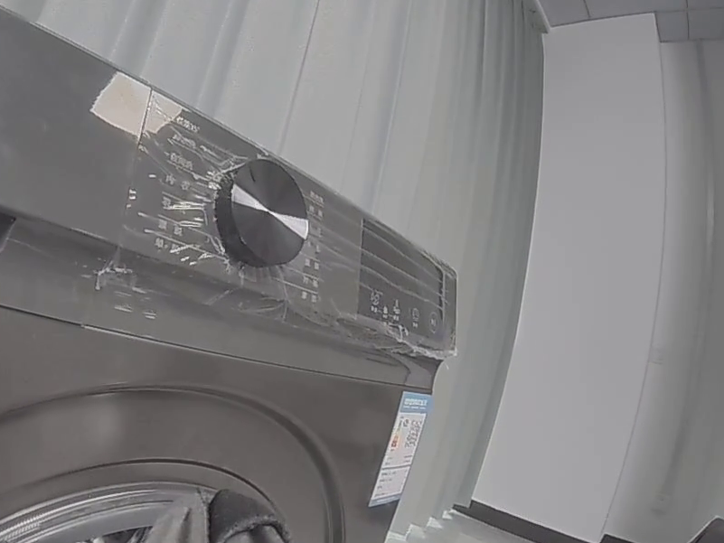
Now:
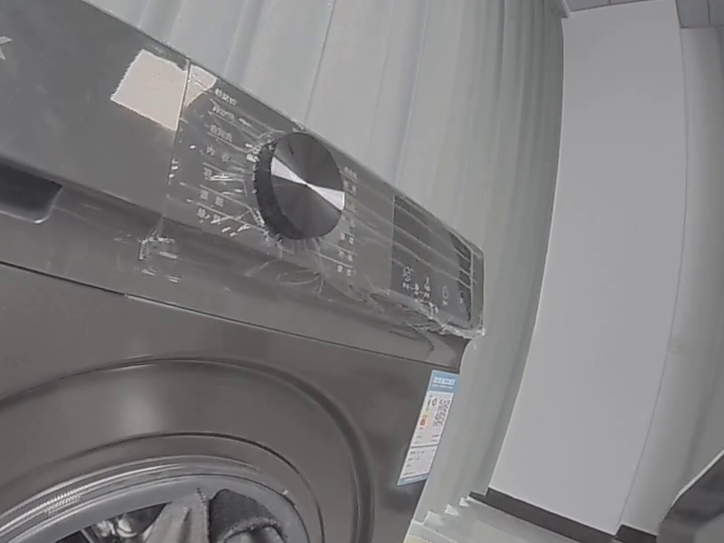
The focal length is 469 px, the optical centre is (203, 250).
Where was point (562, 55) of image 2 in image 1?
[541, 71]
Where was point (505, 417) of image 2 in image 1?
[487, 430]
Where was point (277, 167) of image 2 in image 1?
[239, 195]
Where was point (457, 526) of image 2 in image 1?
[440, 538]
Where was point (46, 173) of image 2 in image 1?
[0, 206]
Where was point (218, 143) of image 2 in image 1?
[178, 171]
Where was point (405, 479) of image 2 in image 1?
[377, 500]
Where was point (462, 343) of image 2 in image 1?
[434, 364]
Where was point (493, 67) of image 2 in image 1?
[472, 83]
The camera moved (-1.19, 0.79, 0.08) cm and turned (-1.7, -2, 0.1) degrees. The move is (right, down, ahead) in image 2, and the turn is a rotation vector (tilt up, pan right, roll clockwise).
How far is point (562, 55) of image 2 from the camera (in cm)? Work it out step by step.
Same point in image 1: (541, 71)
Lens distortion: too large to triangulate
Estimated depth ≈ 235.1 cm
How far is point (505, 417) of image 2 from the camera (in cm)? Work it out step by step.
Same point in image 1: (487, 430)
Lens distortion: too large to triangulate
Estimated depth ≈ 207.3 cm
